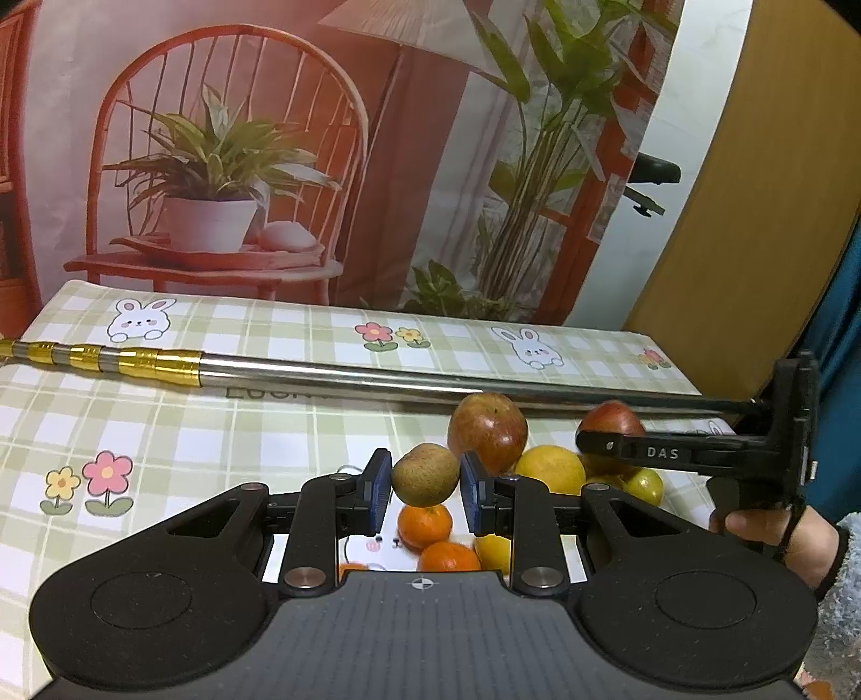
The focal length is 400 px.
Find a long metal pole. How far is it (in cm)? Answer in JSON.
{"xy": [183, 368], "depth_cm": 28.1}
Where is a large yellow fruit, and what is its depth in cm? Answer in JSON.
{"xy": [554, 465], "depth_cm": 27.1}
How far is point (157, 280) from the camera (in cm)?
51.2
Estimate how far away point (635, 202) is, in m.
0.867
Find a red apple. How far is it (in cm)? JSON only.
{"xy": [488, 426], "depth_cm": 28.3}
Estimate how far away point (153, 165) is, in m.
0.403
